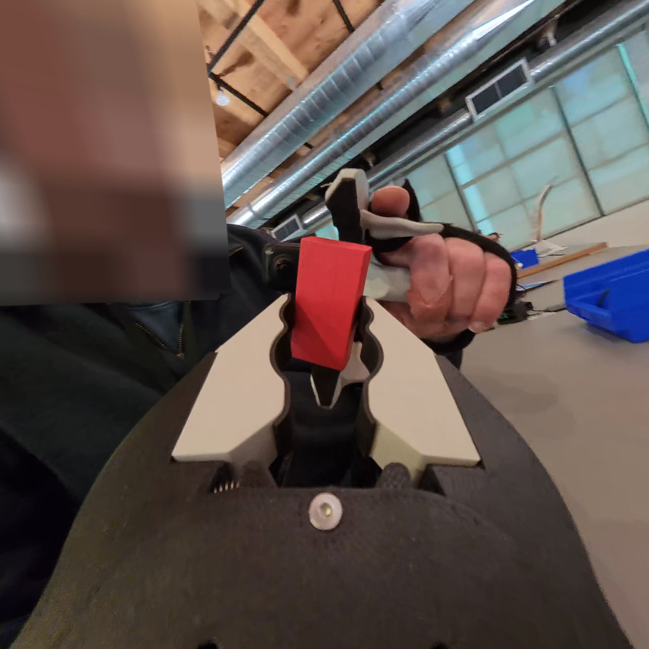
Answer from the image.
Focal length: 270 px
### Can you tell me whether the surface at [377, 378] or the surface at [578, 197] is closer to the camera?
surface at [377, 378]

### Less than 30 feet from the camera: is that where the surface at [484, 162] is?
yes

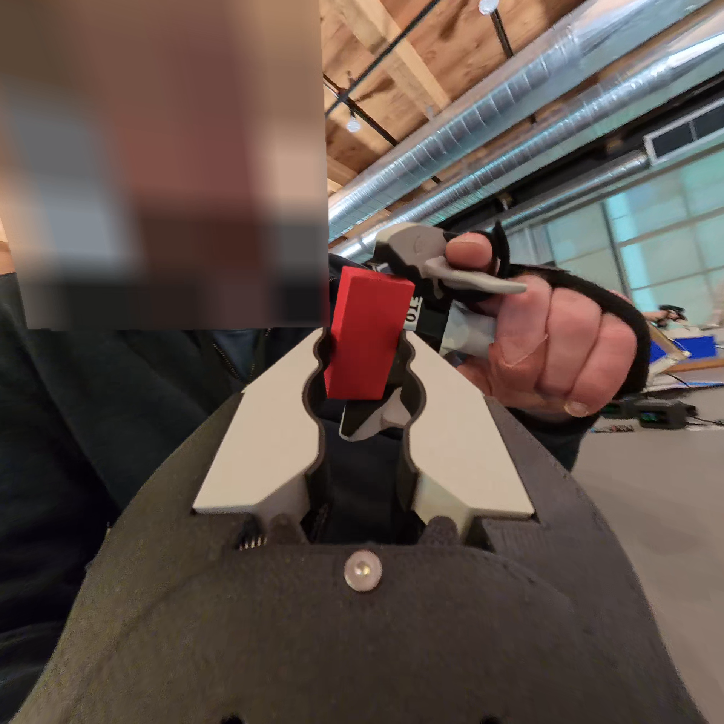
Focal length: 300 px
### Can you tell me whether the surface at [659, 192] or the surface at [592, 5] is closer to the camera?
surface at [592, 5]

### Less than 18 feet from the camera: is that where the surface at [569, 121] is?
yes

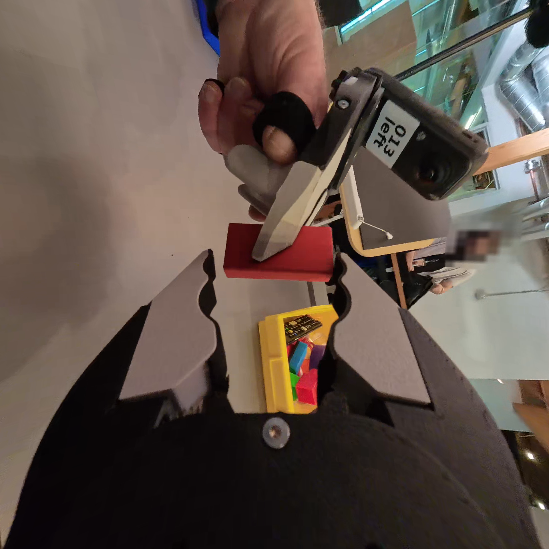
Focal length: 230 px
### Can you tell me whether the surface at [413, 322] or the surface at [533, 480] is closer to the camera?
surface at [413, 322]

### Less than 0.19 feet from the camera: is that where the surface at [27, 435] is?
no

